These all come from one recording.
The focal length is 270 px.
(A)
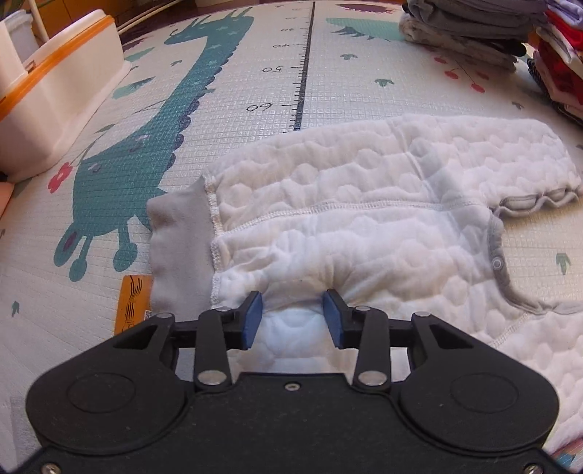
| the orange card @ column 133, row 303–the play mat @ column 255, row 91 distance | 10.8 inches |
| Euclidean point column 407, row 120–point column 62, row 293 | 14.8 inches |
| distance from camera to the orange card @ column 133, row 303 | 7.1 inches |
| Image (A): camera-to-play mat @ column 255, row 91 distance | 12.0 inches |
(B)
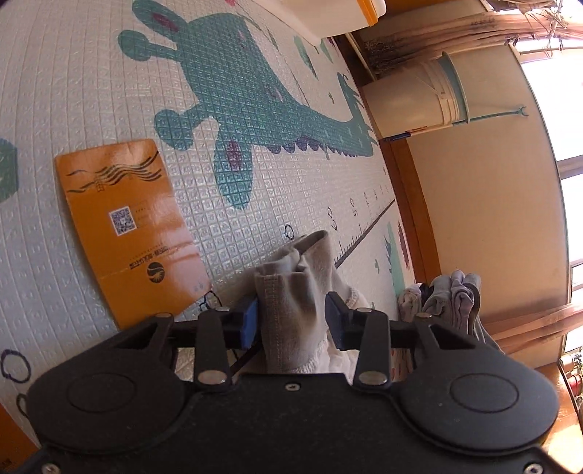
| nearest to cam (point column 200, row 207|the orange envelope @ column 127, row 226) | the orange envelope @ column 127, row 226 |
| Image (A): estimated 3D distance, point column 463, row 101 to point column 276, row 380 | 14.5 inches |
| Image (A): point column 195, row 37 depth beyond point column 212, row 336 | 16.2 inches |
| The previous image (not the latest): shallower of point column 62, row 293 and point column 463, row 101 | point column 62, row 293 |
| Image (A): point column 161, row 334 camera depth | 3.1 inches |
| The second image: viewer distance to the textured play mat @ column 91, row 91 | 3.6 inches |
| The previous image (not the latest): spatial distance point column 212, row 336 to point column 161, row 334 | 0.7 inches |
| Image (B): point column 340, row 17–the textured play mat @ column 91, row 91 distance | 19.6 inches |
